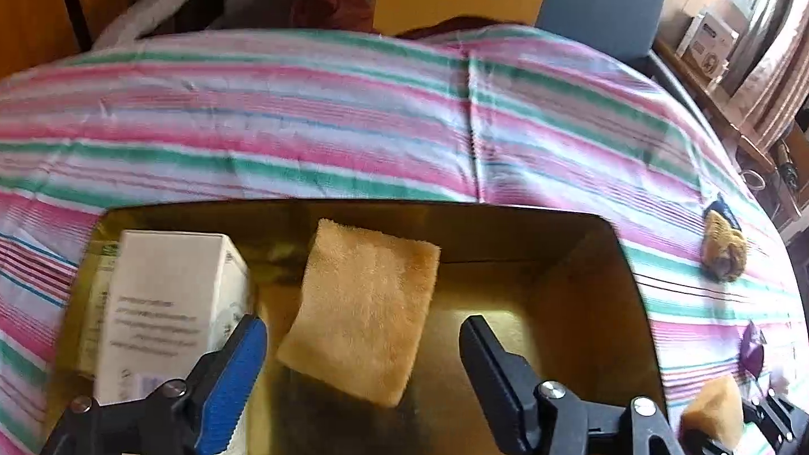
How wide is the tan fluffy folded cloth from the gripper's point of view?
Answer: 5.2 centimeters
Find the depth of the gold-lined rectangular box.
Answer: 17.3 centimeters
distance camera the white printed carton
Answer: 10.6 centimeters
